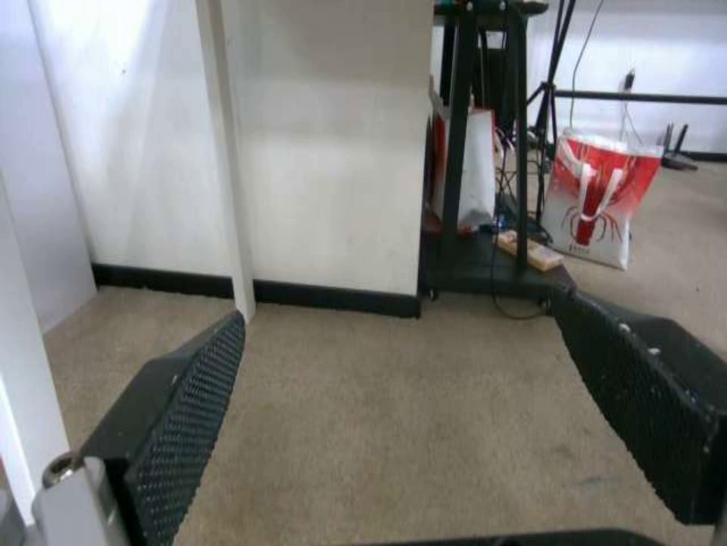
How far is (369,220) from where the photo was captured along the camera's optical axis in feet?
2.886

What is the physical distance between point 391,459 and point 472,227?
68.4cm

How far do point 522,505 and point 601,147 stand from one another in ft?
3.245

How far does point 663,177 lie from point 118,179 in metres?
2.764

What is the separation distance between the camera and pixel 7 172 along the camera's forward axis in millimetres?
752

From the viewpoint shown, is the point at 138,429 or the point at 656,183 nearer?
the point at 138,429

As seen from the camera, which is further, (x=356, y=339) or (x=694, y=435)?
(x=356, y=339)

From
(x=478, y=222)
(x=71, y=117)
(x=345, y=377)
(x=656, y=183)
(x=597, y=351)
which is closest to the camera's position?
(x=597, y=351)

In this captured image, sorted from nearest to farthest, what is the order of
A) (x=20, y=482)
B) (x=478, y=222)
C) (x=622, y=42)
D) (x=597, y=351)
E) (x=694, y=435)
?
(x=694, y=435) < (x=597, y=351) < (x=20, y=482) < (x=478, y=222) < (x=622, y=42)

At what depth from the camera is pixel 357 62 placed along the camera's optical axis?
2.519 feet

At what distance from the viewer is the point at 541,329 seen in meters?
0.926

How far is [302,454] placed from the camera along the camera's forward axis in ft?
2.038

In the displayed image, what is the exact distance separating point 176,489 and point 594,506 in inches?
26.04

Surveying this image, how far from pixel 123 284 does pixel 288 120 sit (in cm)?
59.3

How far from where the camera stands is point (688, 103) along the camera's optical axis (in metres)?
2.481

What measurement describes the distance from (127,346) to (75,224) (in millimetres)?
301

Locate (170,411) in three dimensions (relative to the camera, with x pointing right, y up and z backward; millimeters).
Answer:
(-43, -21, -81)

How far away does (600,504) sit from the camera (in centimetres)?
56.9

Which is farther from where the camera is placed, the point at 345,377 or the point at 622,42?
the point at 622,42

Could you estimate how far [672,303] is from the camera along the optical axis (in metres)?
1.063

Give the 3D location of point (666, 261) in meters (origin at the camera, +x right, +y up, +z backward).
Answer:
(1.058, 0.056, -1.299)

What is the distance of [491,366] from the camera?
0.811m

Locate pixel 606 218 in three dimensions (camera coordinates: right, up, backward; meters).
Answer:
(0.768, 0.154, -1.177)
